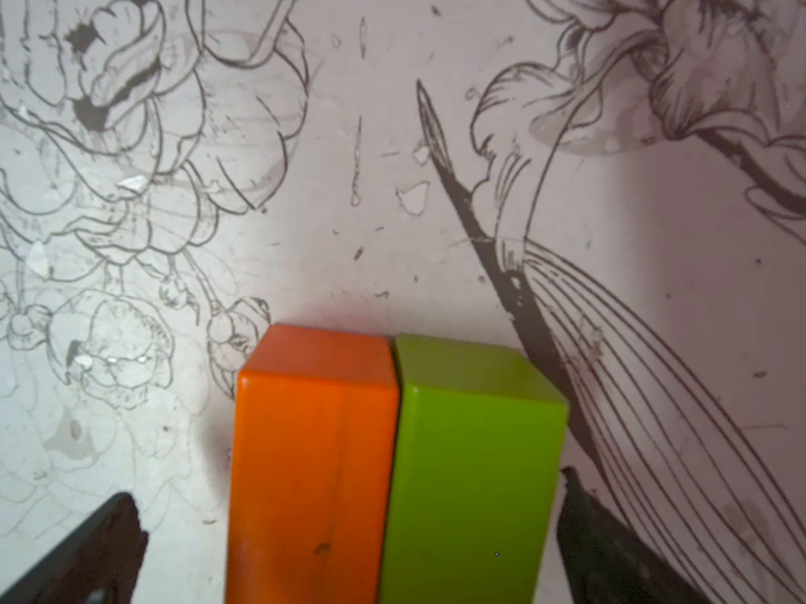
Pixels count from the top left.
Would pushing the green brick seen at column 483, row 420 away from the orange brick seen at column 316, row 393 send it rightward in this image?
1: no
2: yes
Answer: 2
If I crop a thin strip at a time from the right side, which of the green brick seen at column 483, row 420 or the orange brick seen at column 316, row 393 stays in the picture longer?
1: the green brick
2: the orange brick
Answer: 2
